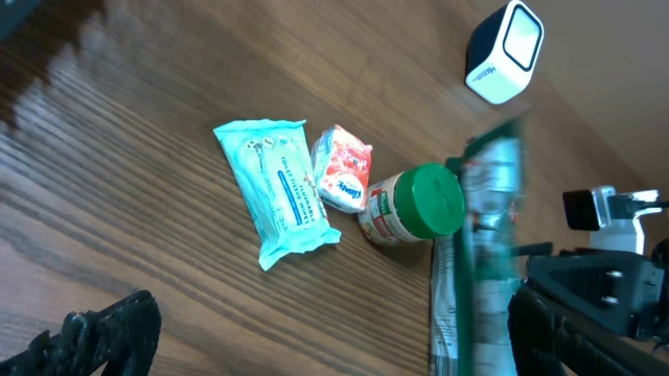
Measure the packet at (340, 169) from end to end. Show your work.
True size ≈ 7.7 cm
Edges: (338, 207), (343, 128)
Size in pixels = √((343 − 338)² + (207 − 128)²) = 79 px
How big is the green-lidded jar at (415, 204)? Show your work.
True size ≈ 10.1 cm
Edges: (358, 220), (461, 192)
Size in pixels = √((461 − 358)² + (220 − 192)²) = 107 px
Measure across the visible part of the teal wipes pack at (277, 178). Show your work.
True size ≈ 11.9 cm
Edges: (257, 121), (303, 252)
Size in pixels = √((303 − 257)² + (252 − 121)²) = 139 px
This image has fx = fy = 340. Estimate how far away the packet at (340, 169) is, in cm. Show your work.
Depth = focal length × true size ÷ size in pixels = 340 × 7.7 ÷ 79 = 33.1 cm
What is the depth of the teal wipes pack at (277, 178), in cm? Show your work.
Depth = focal length × true size ÷ size in pixels = 340 × 11.9 ÷ 139 = 29.1 cm
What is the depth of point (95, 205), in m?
0.236
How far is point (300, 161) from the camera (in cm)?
29.6
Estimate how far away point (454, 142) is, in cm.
47.2
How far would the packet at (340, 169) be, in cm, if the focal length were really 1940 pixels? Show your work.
Depth = focal length × true size ÷ size in pixels = 1940 × 7.7 ÷ 79 = 189.1 cm
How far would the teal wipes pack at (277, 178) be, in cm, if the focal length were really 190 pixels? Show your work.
Depth = focal length × true size ÷ size in pixels = 190 × 11.9 ÷ 139 = 16.3 cm
